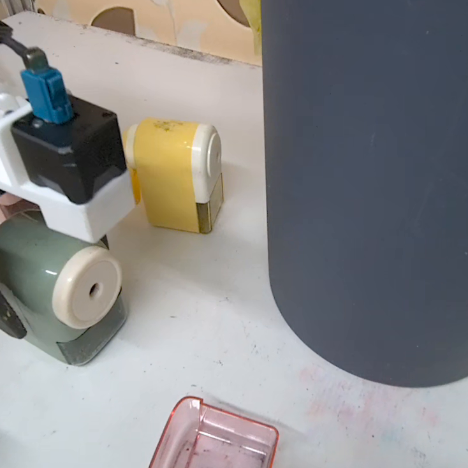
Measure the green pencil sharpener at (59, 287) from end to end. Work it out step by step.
Real size ≈ 9.8 cm
Edge pixels: (1, 224), (109, 341)
Size in the image = √((109 − 1)² + (341 − 224)²) = 159 px
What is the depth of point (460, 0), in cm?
12.8
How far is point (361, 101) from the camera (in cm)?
16.5
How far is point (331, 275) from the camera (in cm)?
24.0
